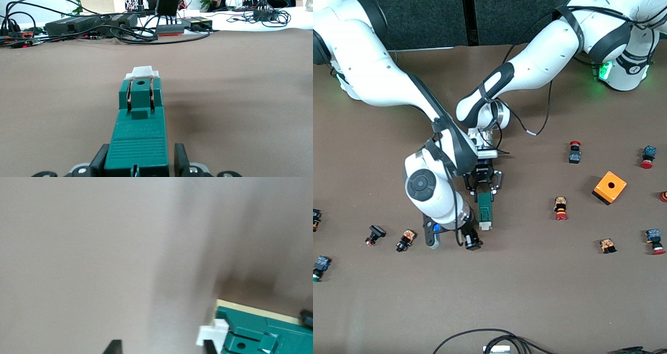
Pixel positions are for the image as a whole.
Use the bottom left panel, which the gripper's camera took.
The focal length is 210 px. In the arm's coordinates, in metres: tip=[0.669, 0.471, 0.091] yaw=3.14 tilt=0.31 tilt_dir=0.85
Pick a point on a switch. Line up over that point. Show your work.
Switch: pixel (282, 346)
Going straight down, the gripper lands at: (181, 297)
Error right in the picture ≈ 0.112 m
Error up in the picture ≈ -0.034 m
Picture right, in the arm's axes = (cos(yaw), sin(yaw)) = (cos(3.14), sin(3.14)) = (-1.000, 0.002)
Picture up, in the arm's axes = (-sin(yaw), cos(yaw)) = (-0.002, -1.000)
Move = error right · picture right + error up · picture up = 0.112 · (-1.000, 0.002) + (-0.034) · (-0.002, -1.000) = (-0.112, 0.034) m
New position = tip + move = (0.669, 0.471) + (-0.112, 0.034) = (0.557, 0.505) m
Length of the move = √((-0.112)² + 0.034²) = 0.117 m
Lined up before moving (within 0.02 m)? 0.117 ≥ 0.02, so no
